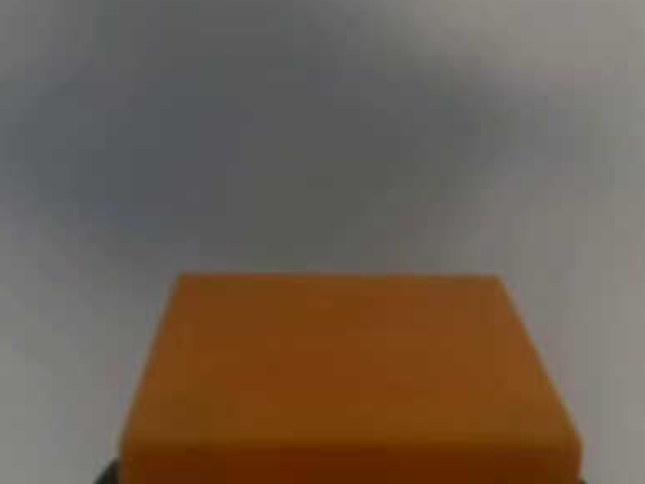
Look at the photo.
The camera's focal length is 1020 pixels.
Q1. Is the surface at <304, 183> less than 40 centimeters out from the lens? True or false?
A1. true

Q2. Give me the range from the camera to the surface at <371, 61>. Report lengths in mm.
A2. Somewhere near 173 millimeters.

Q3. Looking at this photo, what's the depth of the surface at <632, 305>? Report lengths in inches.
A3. Approximately 7.2 inches.

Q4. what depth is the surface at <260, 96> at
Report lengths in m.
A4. About 0.176 meters.

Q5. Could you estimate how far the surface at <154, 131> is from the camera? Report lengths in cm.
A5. Looks like 17.9 centimeters.

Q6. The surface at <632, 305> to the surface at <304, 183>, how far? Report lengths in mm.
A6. approx 62 millimeters

